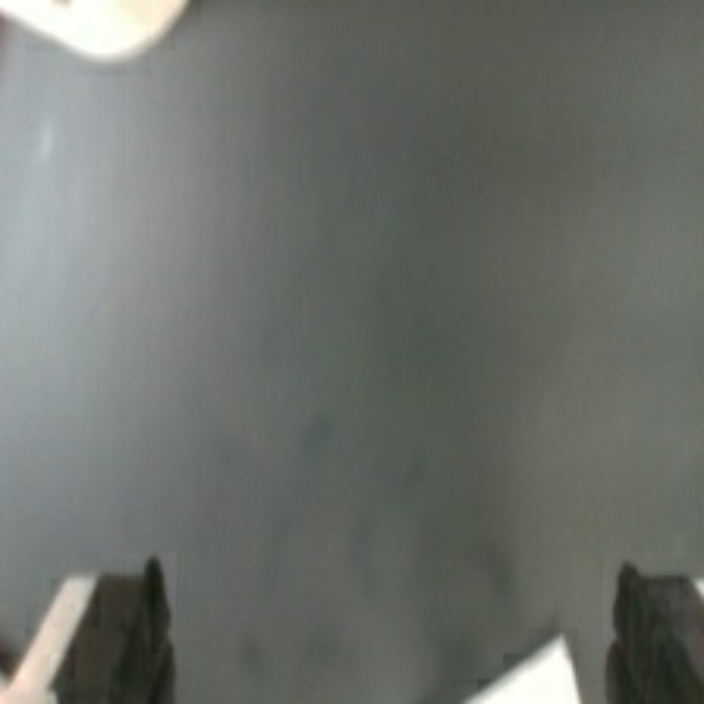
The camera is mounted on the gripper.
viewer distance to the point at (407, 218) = 7.4 inches.
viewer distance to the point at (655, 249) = 7.5 inches.
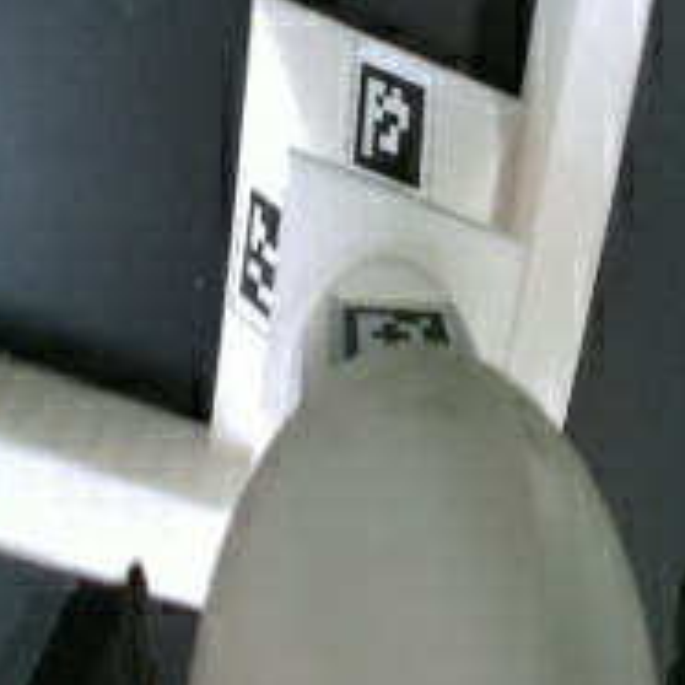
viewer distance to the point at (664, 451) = 8.5 inches.
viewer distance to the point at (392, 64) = 6.8 inches.
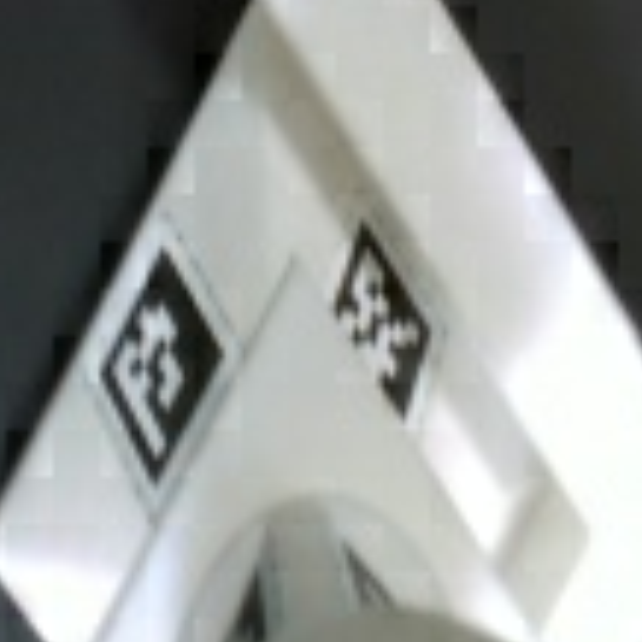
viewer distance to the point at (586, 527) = 7.3 inches.
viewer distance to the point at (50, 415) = 7.3 inches.
